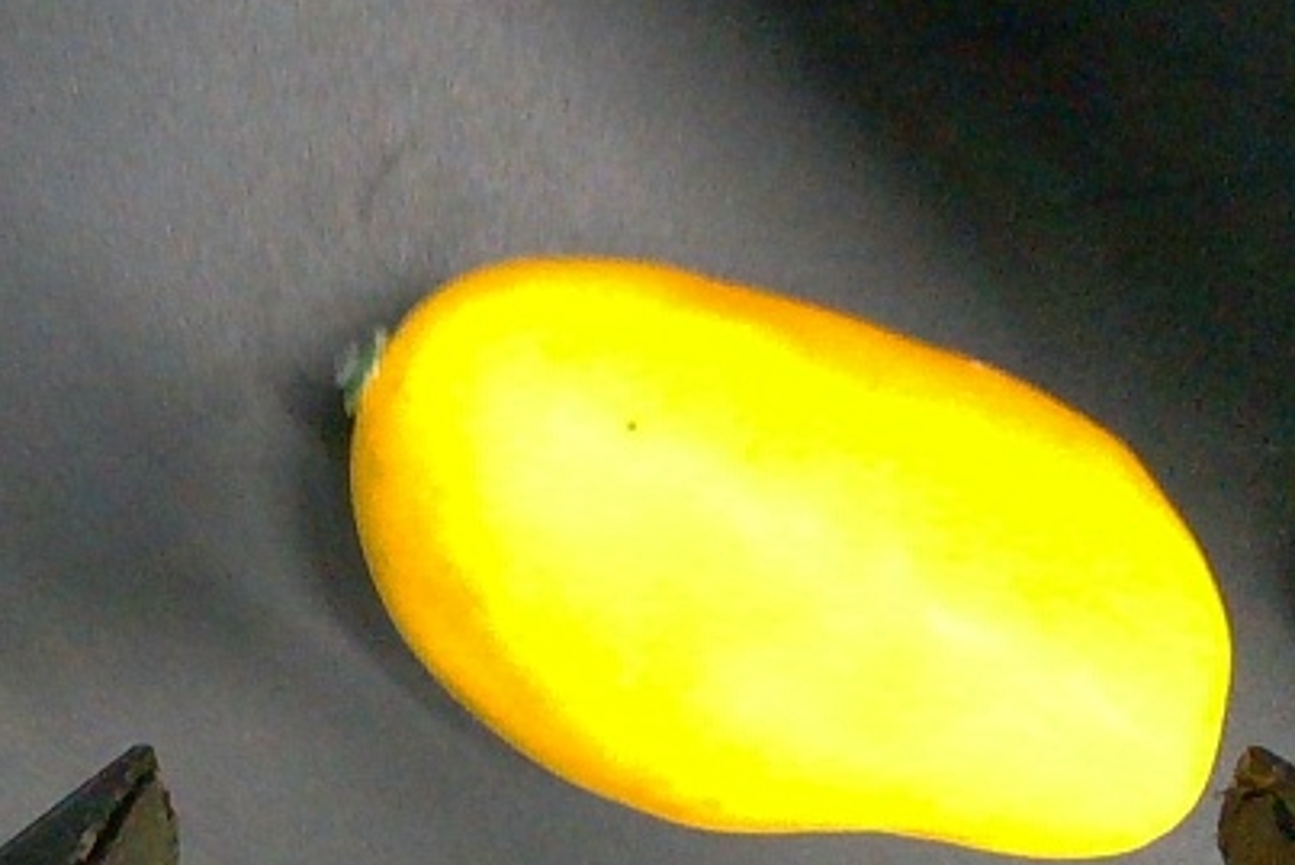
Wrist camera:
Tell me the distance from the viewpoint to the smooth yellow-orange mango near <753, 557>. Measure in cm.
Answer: 12.4
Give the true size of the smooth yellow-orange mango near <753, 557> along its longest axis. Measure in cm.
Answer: 9.8
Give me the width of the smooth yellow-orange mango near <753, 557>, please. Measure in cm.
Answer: 5.8
